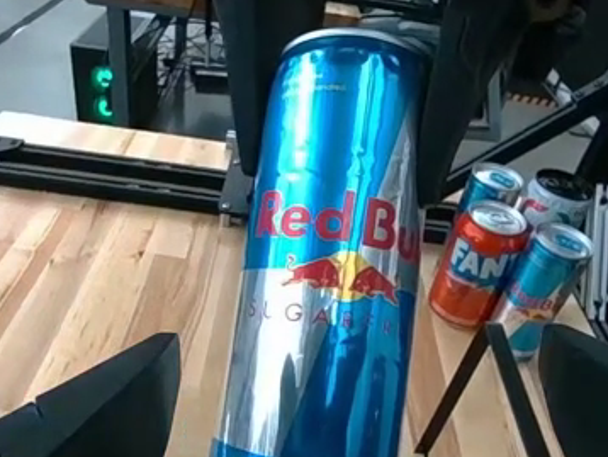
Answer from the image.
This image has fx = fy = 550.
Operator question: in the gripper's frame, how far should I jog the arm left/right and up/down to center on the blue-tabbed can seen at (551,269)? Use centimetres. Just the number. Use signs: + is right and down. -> [+20.6, +11.1]
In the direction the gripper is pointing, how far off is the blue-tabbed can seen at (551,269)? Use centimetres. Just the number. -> 34.7
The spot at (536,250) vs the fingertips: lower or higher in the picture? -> higher
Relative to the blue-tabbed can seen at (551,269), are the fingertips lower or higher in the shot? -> lower
